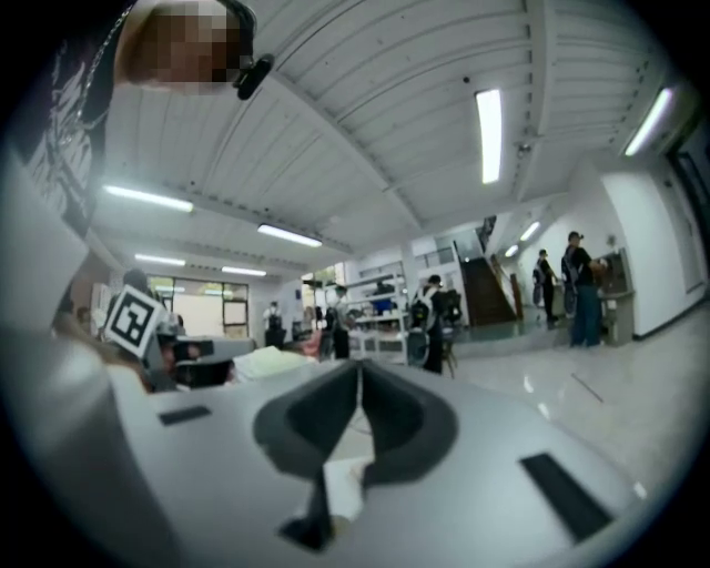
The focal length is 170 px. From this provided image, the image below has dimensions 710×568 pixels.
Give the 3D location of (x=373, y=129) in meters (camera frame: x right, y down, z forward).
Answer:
(0.149, -1.566, 1.375)

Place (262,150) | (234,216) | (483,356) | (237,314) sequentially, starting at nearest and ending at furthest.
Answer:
(262,150) → (234,216) → (483,356) → (237,314)

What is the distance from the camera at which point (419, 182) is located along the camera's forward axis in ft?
7.315

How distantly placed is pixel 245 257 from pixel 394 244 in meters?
3.970

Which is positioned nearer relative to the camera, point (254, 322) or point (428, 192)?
point (428, 192)

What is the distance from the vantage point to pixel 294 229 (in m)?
3.181

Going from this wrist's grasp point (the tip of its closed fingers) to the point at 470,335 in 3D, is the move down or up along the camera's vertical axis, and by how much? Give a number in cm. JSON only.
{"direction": "down", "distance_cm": 120.3}

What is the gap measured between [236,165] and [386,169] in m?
1.885

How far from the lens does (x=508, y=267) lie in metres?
4.436

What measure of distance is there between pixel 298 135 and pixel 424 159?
1.525 metres

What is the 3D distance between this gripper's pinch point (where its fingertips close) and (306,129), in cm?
203.8

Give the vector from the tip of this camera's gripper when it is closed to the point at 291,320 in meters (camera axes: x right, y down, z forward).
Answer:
(-2.871, 1.628, 6.615)

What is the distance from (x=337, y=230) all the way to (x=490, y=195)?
10.407ft

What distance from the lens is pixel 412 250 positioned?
3.600 m

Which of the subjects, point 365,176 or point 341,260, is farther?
point 341,260

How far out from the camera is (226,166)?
4.817ft

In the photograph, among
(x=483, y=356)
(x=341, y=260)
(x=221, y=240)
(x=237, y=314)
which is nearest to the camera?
(x=483, y=356)

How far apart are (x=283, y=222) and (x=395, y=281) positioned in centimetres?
241.1

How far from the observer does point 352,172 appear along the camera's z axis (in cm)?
198.4

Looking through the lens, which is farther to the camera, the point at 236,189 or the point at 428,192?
the point at 428,192

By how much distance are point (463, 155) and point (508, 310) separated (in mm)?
4706

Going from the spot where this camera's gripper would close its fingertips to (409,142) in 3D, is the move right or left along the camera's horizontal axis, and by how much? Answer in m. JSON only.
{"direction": "right", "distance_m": 0.590}

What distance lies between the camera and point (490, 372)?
1.927m

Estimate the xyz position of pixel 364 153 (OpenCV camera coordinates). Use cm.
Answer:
(6.2, -141.4, 159.8)

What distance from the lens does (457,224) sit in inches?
119.46

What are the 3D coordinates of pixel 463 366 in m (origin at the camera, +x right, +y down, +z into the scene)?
(1.779, 1.471, 2.398)

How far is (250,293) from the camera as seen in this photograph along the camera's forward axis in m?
5.718
